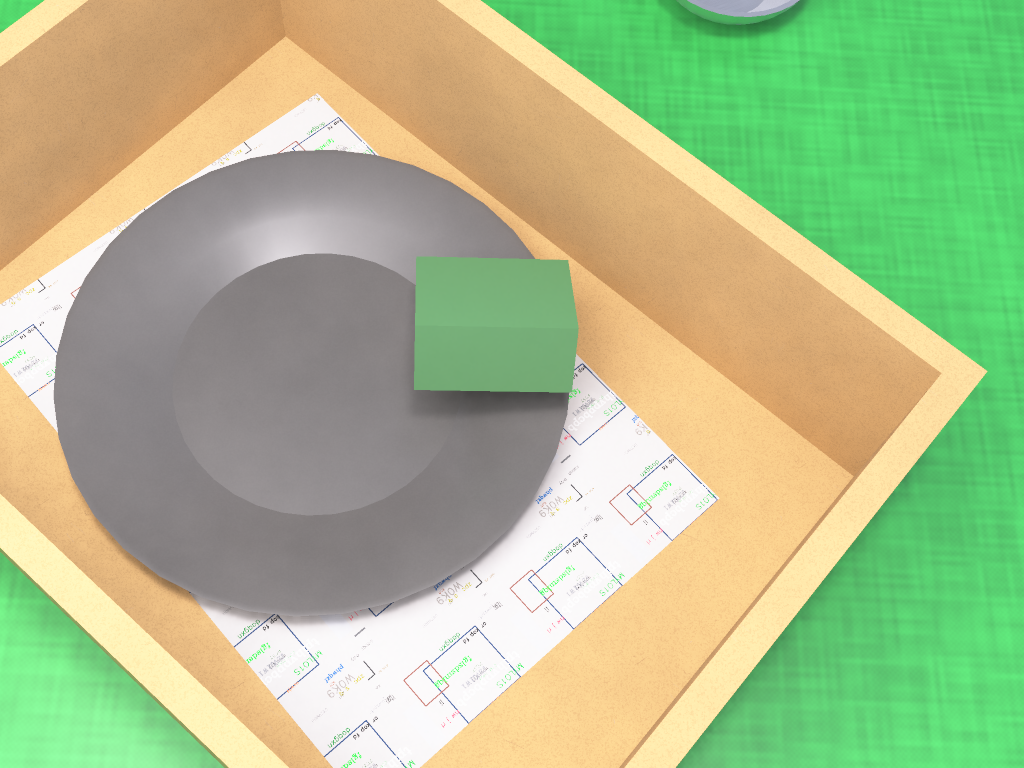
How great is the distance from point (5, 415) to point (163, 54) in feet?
0.611

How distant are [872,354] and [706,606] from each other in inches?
5.42

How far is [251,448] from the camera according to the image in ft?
1.998

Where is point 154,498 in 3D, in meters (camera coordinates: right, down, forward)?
(-0.158, 0.051, 0.587)

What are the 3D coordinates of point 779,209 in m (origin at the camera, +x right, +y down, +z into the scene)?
(0.139, -0.090, 0.687)

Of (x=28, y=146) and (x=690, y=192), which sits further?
(x=28, y=146)

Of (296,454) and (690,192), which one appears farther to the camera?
(296,454)

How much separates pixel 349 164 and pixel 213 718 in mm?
306

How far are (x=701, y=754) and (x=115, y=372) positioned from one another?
31.4 cm

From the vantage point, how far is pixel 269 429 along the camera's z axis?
2.012 feet

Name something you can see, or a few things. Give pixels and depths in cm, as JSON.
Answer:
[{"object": "plate", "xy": [292, 389], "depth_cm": 62.2}]

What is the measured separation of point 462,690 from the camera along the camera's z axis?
1.881ft

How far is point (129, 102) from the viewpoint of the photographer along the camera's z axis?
0.638m

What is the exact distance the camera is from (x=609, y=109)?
0.561 metres

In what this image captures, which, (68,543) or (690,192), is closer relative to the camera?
(690,192)

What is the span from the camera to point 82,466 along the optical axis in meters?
0.585

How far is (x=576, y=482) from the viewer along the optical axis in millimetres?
616

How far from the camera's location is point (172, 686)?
45.2 cm
